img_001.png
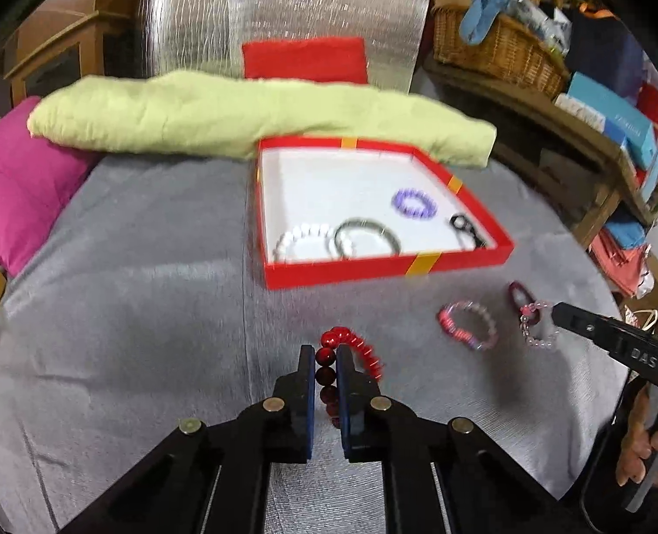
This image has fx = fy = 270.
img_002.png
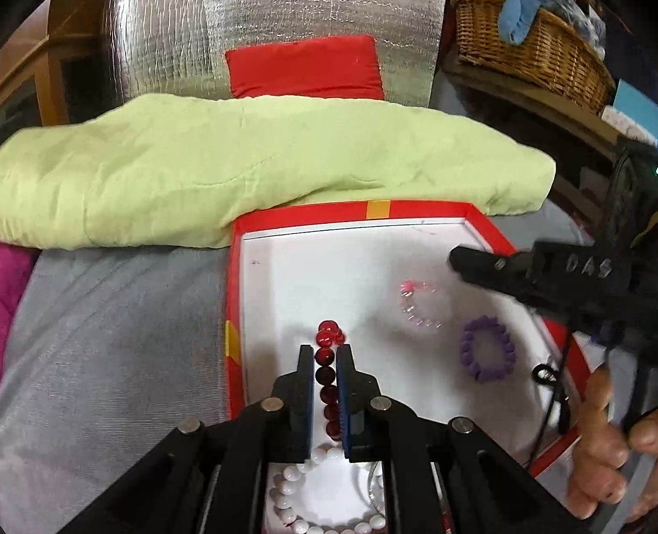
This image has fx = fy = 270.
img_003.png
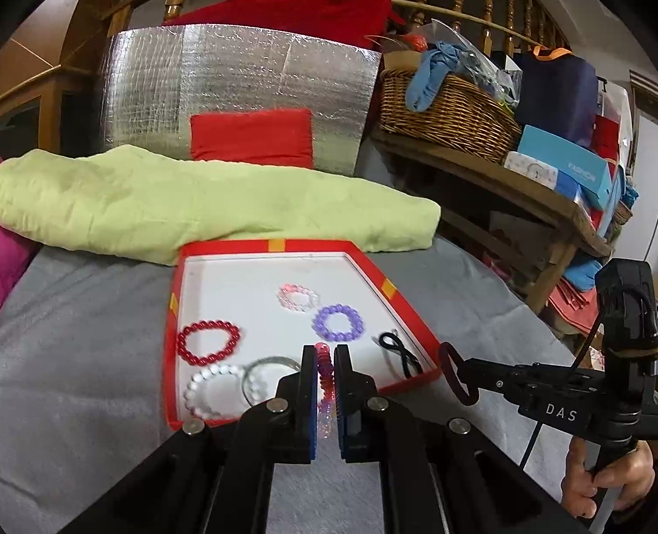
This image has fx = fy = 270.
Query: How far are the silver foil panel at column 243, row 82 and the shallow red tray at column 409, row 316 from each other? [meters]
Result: 0.871 m.
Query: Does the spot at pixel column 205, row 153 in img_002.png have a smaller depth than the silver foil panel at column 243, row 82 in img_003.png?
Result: Yes.
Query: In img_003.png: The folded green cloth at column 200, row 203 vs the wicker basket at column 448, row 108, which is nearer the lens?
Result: The folded green cloth.
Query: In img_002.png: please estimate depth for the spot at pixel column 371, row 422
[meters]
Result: 0.068 m.
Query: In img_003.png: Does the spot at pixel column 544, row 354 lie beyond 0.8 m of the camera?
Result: No.
